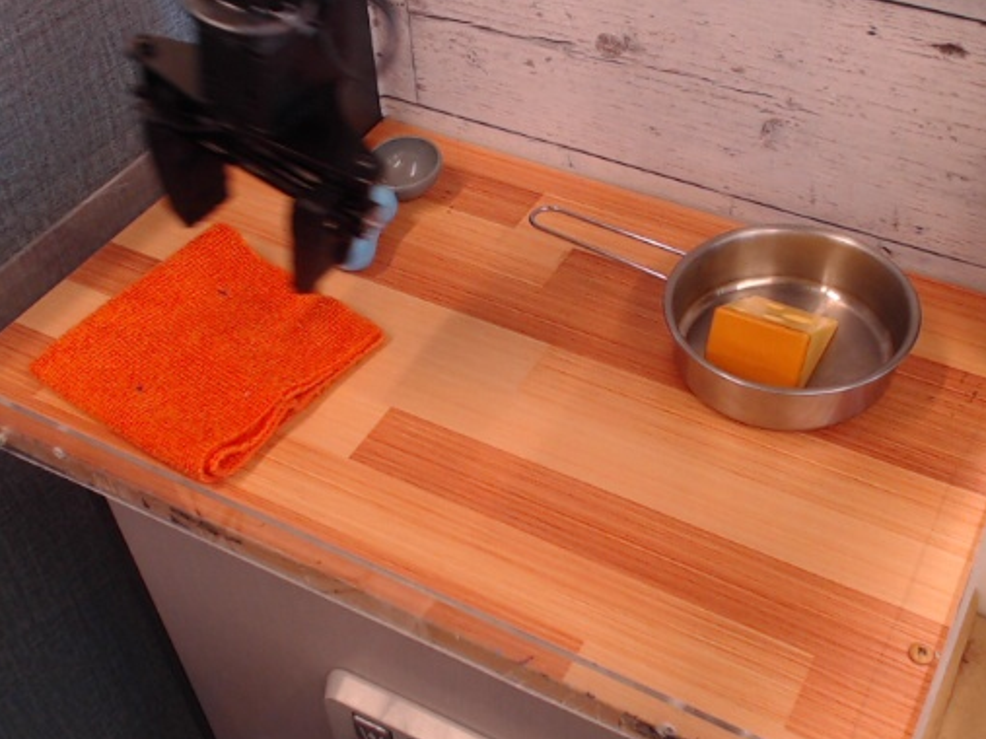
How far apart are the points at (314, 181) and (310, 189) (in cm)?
0.4
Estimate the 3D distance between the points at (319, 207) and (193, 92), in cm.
5.9
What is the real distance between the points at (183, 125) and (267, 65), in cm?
6.2
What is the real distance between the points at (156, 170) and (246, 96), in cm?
6.7
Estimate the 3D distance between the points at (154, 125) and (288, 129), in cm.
5.4
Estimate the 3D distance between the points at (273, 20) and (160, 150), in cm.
8.7
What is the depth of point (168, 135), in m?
0.417
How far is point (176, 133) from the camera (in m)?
0.420
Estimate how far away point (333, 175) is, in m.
0.406
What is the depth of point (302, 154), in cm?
39.6
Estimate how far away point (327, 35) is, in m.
0.399
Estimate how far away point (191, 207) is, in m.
0.452
